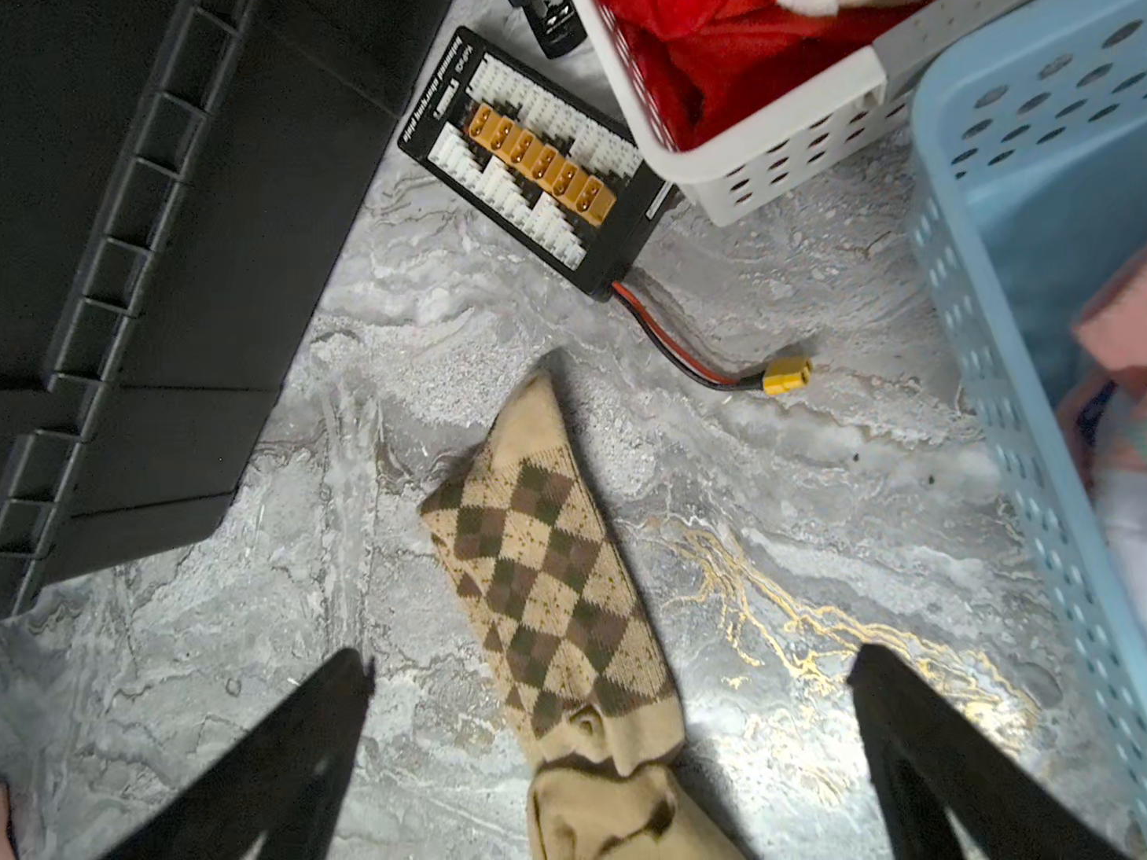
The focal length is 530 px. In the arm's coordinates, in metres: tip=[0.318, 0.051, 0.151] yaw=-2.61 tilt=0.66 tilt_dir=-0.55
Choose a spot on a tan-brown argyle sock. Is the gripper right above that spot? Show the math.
Tan-brown argyle sock: pixel (545, 570)
Where the gripper would land: (733, 543)
Gap right in the image ≈ -0.085 m
Gap up in the image ≈ -0.017 m
Image right, in the arm's axes = (cos(yaw), sin(yaw)) = (cos(-2.61), sin(-2.61)) = (-0.862, -0.507)
Image up, in the arm's axes = (-sin(yaw), cos(yaw)) = (0.507, -0.862)
Move = gap right × image right + gap up × image up = -0.085 × (-0.862, -0.507) + (-0.017) × (0.507, -0.862) = (0.065, 0.058) m
Goal = tip + move = (0.318, 0.051) + (0.065, 0.058) = (0.383, 0.109) m
Distance to move = √(0.065² + 0.058²) = 0.087 m
Lined up (within 0.02 m)? 0.087 ≥ 0.02, so no
